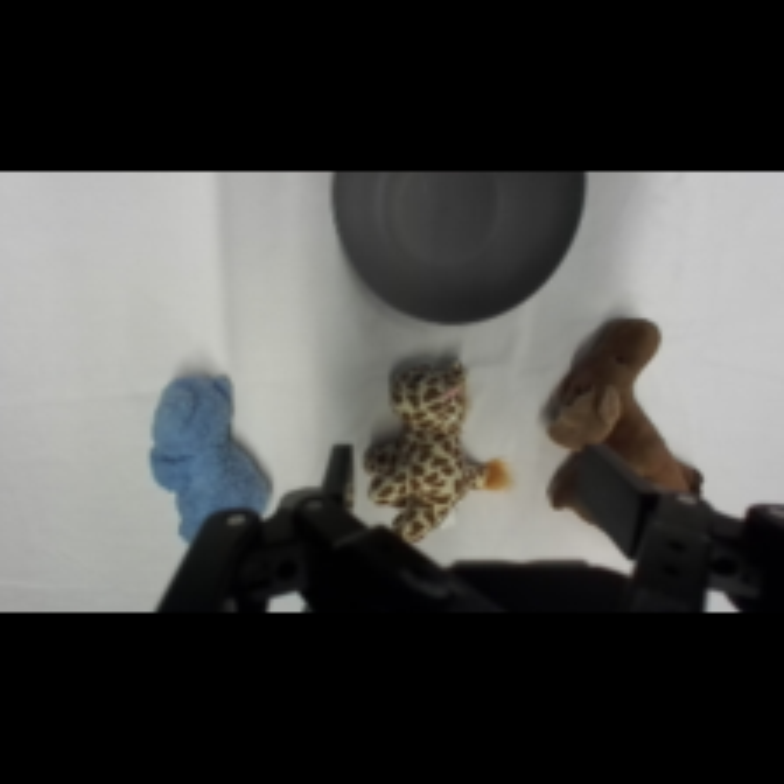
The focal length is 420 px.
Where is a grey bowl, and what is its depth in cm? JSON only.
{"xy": [460, 243], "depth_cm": 35.3}
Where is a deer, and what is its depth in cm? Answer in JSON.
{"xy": [614, 411], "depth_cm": 34.1}
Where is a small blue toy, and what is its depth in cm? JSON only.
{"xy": [201, 453], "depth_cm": 36.3}
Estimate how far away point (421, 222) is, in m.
0.348
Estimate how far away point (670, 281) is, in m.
0.373
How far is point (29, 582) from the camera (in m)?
0.456
